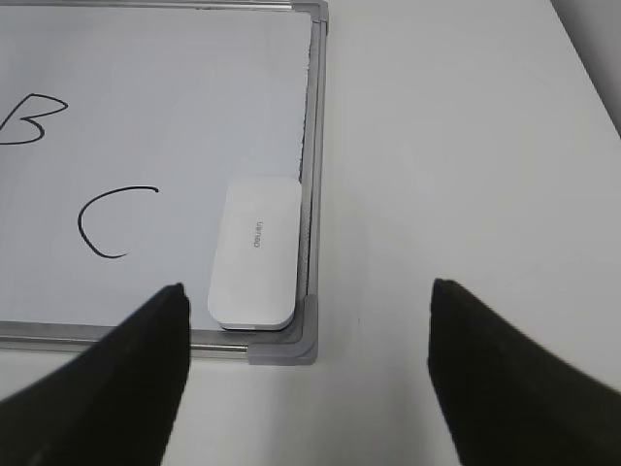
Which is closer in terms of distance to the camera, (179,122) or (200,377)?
(200,377)

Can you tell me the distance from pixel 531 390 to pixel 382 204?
34.1 centimetres

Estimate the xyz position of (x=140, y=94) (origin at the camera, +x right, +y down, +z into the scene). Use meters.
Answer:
(-0.178, -0.125, 0.495)

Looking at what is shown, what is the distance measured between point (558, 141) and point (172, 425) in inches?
17.96

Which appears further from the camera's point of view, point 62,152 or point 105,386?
point 62,152

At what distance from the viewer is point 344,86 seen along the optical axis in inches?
20.00

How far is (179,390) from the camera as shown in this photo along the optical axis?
0.112 metres

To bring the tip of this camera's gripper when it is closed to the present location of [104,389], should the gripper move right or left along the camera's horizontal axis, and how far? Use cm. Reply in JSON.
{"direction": "left", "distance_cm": 3.1}

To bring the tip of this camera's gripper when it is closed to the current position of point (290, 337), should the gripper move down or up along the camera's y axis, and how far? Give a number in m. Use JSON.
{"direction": "down", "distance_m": 0.059}

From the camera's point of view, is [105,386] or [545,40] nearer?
[105,386]

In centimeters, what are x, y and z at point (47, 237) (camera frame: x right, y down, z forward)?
(-21.5, 1.8, 38.8)

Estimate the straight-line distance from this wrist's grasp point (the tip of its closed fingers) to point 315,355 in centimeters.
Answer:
22.0

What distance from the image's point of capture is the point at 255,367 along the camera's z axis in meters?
0.328

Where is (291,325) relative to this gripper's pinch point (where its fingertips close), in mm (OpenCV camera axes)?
(-14, 52, 215)

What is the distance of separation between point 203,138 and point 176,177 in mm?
52

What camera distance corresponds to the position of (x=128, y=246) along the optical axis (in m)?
0.383

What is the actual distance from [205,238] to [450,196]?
213mm

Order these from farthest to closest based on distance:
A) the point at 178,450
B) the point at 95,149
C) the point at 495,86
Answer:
the point at 495,86 → the point at 95,149 → the point at 178,450

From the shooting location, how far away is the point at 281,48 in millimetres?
542

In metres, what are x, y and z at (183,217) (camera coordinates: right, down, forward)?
(-0.108, 0.002, 0.399)

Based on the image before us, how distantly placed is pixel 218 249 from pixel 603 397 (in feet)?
1.046

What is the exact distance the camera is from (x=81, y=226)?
0.394 m

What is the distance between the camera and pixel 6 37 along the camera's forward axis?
1.827 ft

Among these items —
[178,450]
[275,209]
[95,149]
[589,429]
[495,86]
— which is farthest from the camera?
[495,86]

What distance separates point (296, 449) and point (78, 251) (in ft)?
0.742

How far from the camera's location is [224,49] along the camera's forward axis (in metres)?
0.542

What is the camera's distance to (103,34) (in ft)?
1.837
